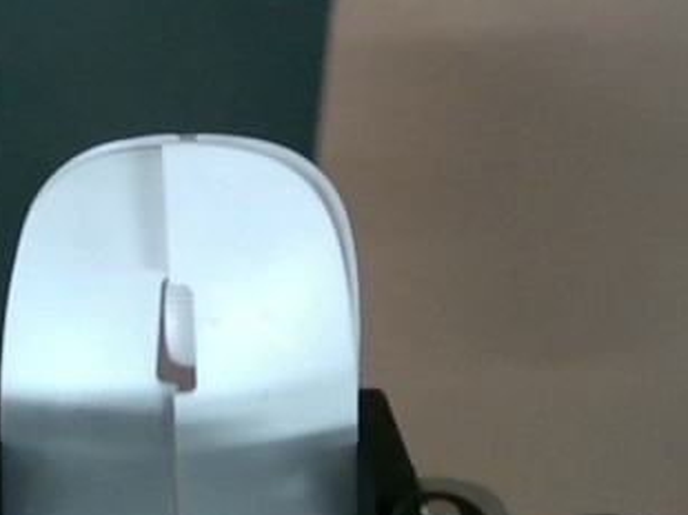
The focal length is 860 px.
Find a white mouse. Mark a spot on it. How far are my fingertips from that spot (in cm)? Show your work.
Where the fingertips would meet: pixel (186, 456), depth ≈ 16.4 cm
White mouse: pixel (180, 338), depth ≈ 13.8 cm
Ahead = object depth - fingertip depth = 13.8 - 16.4 = -2.6 cm
Right of the fingertips ≈ 0.1 cm
Down from the fingertips ≈ -2.9 cm
Distance = sqrt(ahead^2 + right^2 + down^2) = sqrt((-2.6)^2 + 0.1^2 + (-2.9)^2) = 3.9 cm
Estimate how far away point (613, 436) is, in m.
0.318
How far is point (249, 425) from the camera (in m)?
0.137
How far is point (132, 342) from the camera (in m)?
0.139
